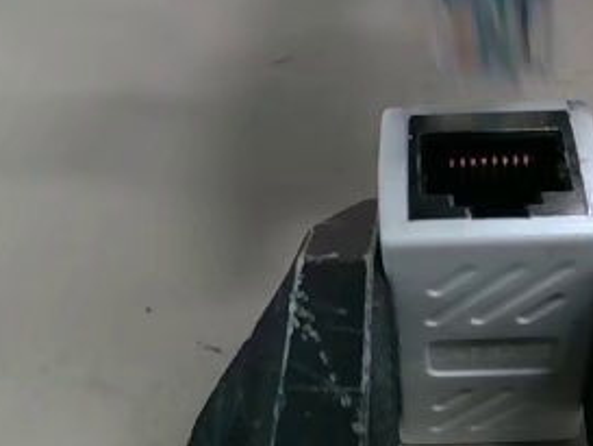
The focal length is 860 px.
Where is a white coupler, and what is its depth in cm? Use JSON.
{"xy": [494, 268], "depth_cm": 7.6}
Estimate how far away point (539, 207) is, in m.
0.078
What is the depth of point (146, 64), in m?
0.132
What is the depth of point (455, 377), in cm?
8.6
